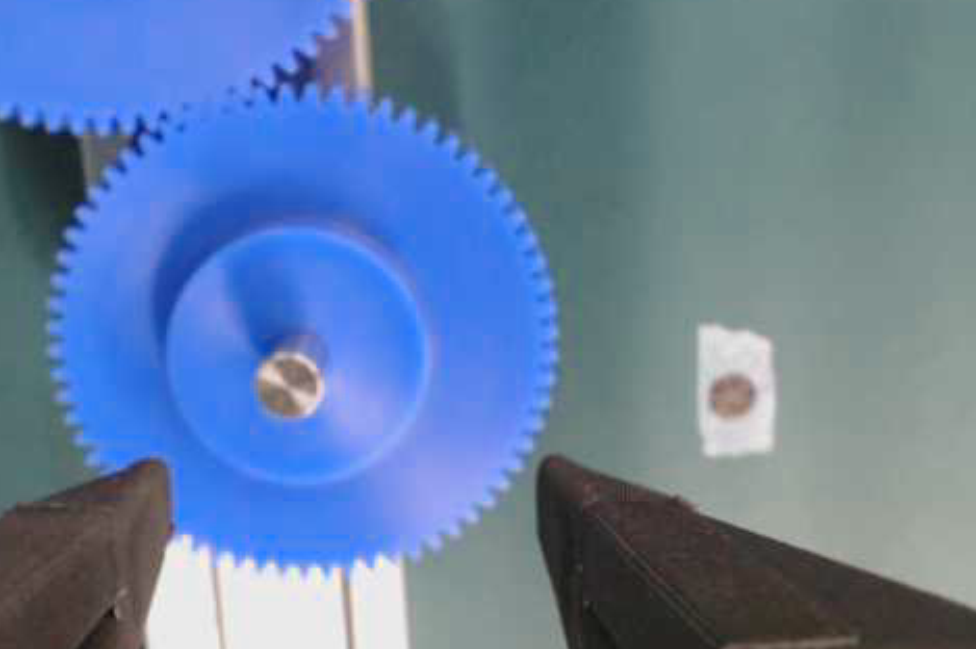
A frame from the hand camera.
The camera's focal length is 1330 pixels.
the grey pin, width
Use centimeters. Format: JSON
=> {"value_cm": 1.2}
